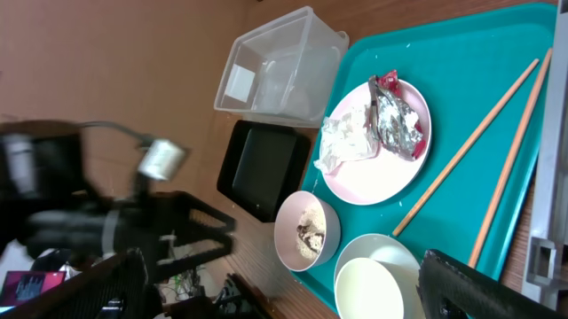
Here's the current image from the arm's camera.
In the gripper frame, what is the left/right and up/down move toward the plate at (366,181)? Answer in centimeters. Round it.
The in-plane displacement from the gripper axis to the plate at (366,181) amounts to 12 centimeters to the right and 13 centimeters down.
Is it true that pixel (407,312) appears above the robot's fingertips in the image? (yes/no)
No.
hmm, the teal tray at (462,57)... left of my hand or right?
The teal tray at (462,57)? right.
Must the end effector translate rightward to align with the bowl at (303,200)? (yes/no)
Yes.
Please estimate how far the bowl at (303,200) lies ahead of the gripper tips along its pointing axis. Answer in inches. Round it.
13 inches along the approach axis.
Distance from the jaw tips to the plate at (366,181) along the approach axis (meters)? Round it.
Looks like 0.29 meters.
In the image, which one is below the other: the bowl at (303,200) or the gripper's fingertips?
In the image, the gripper's fingertips are below the bowl at (303,200).
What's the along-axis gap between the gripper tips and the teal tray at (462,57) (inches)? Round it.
Still 12 inches.
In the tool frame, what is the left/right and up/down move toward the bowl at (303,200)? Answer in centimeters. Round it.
The alignment correction needed for the bowl at (303,200) in the tool frame is 3 centimeters to the right and 19 centimeters down.
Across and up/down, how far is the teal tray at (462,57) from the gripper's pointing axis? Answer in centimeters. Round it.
It's 22 centimeters to the right and 4 centimeters up.
